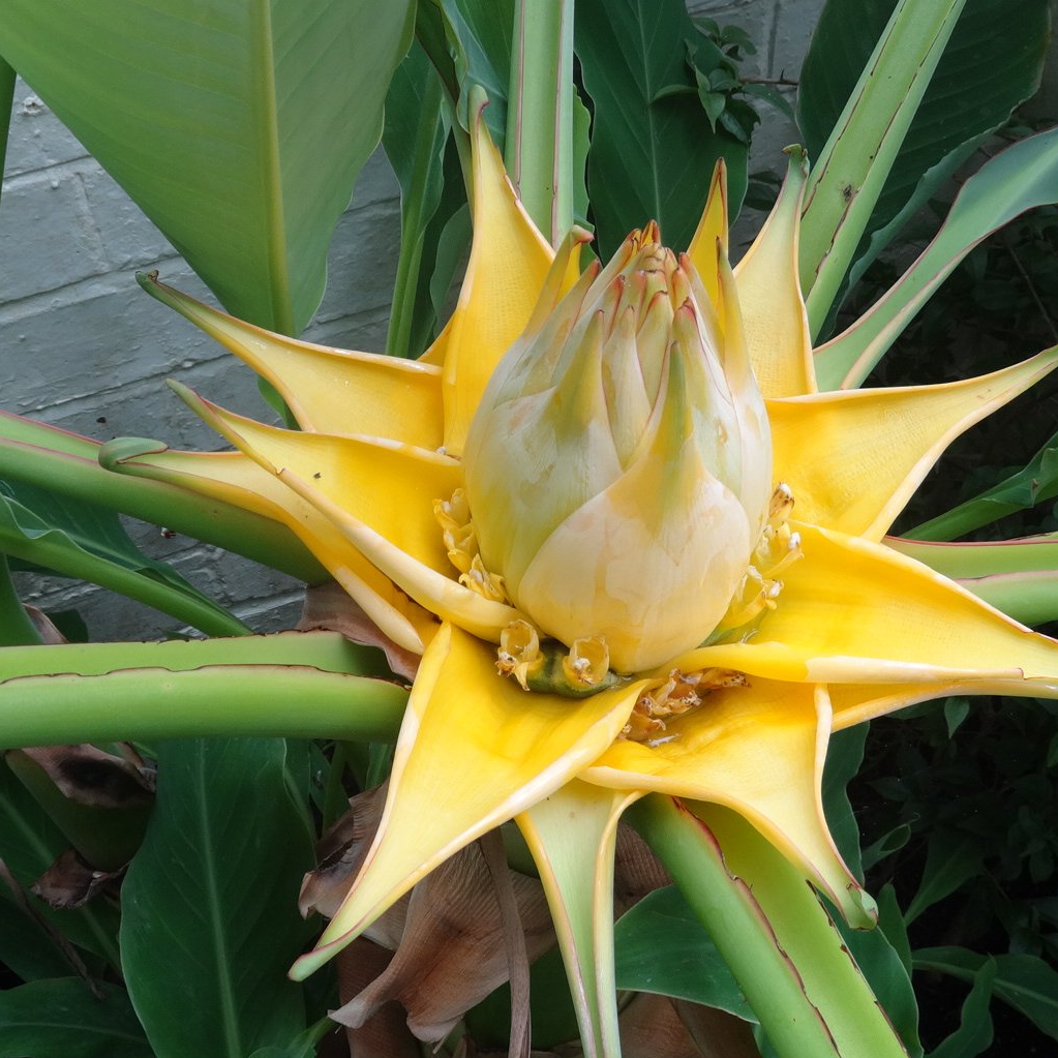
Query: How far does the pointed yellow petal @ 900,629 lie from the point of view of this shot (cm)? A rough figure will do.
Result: 38
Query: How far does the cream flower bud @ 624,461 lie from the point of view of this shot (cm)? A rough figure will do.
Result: 35
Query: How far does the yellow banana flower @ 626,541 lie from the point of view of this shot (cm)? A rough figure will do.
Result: 35
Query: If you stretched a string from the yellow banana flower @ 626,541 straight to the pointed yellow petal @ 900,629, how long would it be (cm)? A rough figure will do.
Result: 8
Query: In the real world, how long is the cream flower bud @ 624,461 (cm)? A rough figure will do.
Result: 10
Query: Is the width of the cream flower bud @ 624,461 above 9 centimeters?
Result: No
